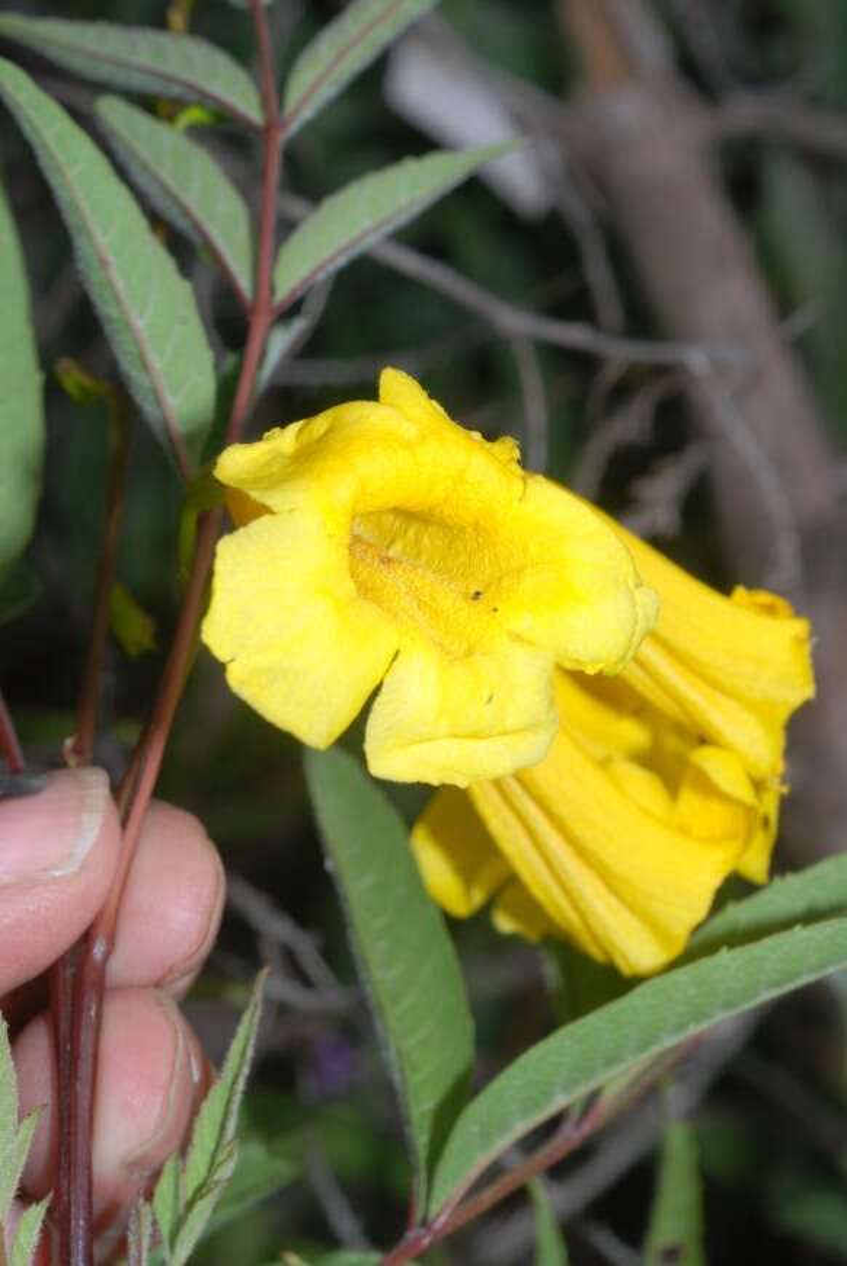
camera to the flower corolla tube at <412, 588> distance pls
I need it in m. The flower corolla tube at <412, 588> sits about 0.205m away.
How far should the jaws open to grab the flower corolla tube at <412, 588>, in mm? I'd put it at 37mm.
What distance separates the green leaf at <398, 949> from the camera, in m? About 0.226m from the camera.
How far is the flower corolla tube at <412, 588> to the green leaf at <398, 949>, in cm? approx 4.2cm
